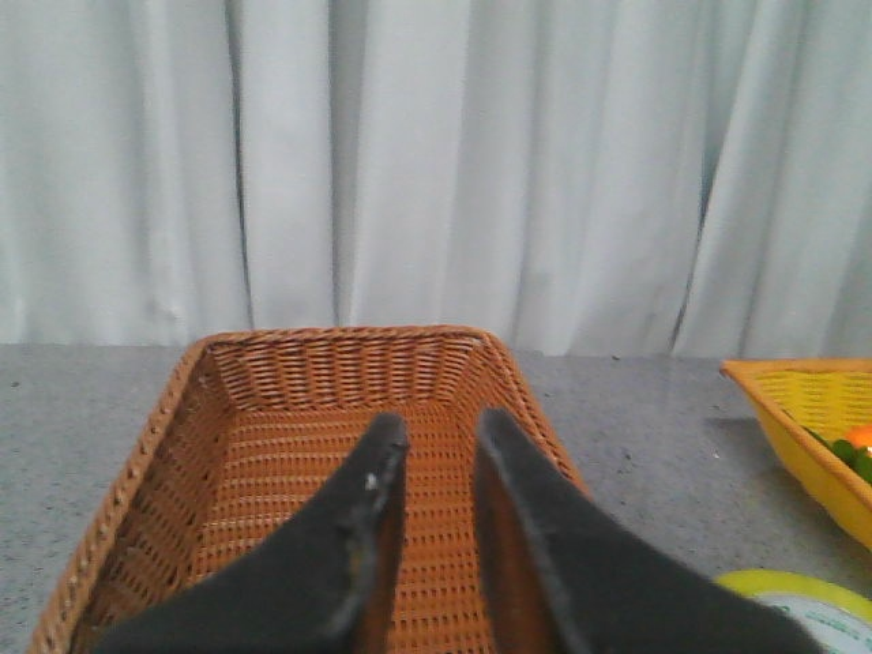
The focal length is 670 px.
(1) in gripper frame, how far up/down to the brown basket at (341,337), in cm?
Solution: Move the gripper 14.6 cm down.
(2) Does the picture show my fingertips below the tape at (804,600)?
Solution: No.
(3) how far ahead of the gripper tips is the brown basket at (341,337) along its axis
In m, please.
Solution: 0.399 m along the approach axis.
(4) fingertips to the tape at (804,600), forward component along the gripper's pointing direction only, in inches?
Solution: Around 5.9 in forward.
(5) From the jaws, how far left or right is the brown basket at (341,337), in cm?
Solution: It comes to 7.1 cm to the left.
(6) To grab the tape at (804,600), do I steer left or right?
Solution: Pretty sure it's right.
